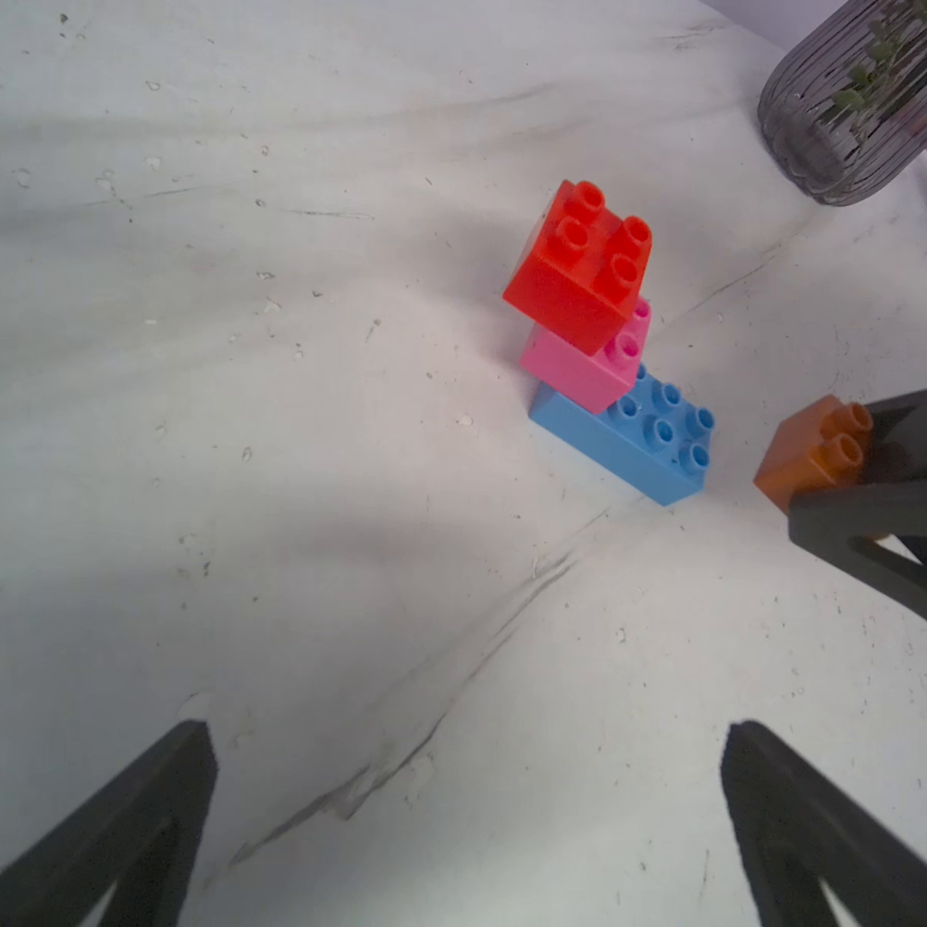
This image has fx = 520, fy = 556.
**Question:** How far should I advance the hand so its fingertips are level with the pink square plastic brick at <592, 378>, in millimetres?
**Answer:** 90 mm

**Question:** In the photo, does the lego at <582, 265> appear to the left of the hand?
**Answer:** No

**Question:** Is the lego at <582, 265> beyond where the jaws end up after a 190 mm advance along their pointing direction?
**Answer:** No

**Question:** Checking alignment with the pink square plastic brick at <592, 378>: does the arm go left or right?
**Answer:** Right

